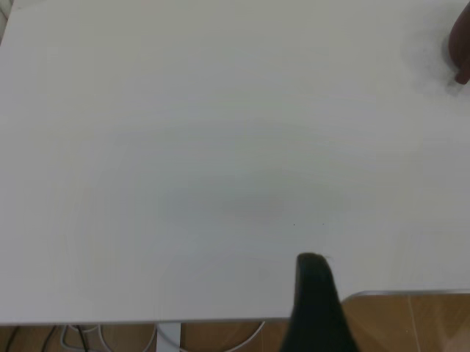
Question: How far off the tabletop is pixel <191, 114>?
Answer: 0.000 metres

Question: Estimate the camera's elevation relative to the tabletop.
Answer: 0.463 metres

